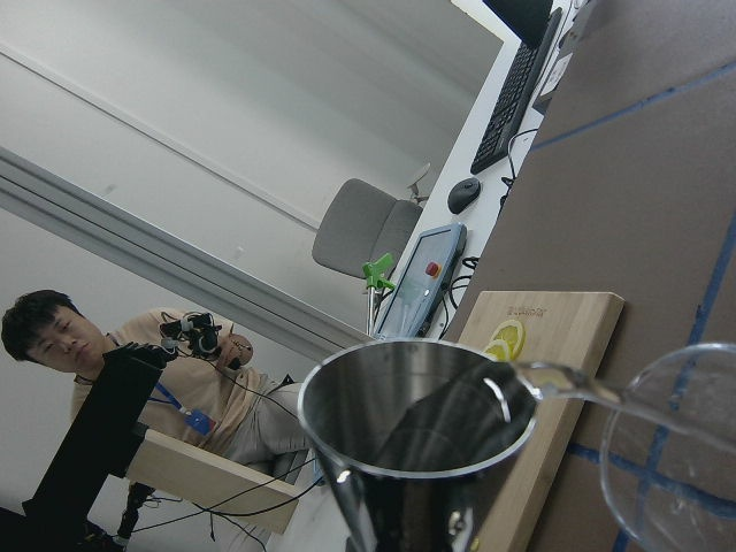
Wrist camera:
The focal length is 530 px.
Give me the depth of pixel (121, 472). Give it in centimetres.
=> Roughly 119.9 cm.
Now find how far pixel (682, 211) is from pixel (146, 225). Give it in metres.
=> Looks like 0.570 m.
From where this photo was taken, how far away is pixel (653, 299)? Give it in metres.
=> It's about 0.458 m away.
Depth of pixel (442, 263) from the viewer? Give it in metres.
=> Roughly 1.125 m.
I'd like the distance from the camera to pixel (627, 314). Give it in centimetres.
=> I'd estimate 47.7 cm.
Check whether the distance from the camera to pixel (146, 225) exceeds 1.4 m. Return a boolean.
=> false
